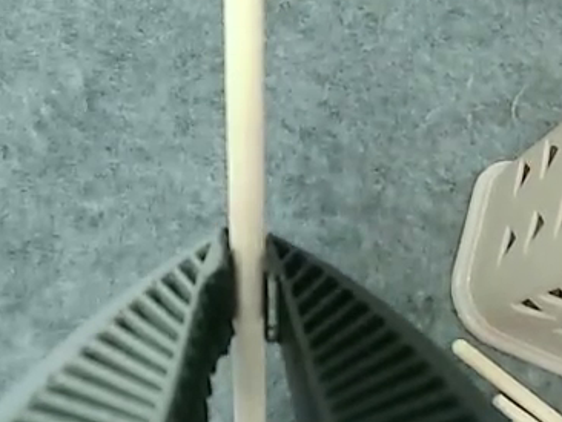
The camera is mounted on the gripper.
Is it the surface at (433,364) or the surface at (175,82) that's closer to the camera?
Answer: surface at (433,364)
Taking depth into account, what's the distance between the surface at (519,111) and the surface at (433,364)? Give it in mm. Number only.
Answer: 205
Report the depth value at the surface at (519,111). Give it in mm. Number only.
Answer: 276
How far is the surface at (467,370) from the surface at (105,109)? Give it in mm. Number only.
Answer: 148
